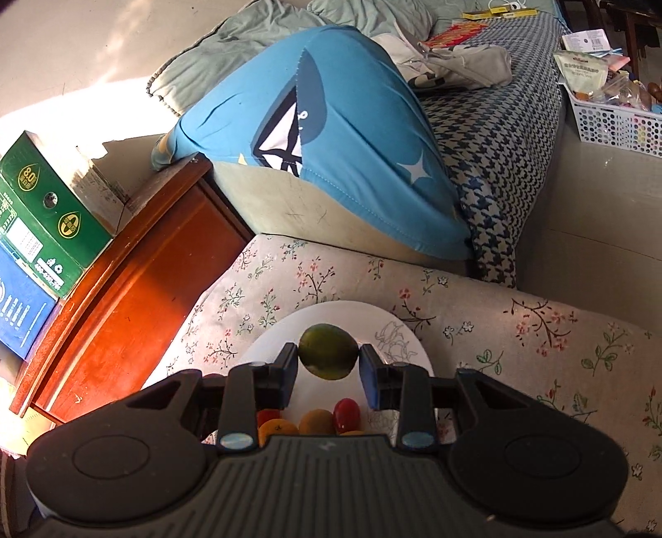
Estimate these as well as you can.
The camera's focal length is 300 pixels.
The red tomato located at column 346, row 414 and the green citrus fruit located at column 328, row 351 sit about 8.8 centimeters from each other.
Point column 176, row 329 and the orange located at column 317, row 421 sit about 31.1 centimeters from each other.
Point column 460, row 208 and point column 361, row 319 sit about 13.7 centimeters from each other.
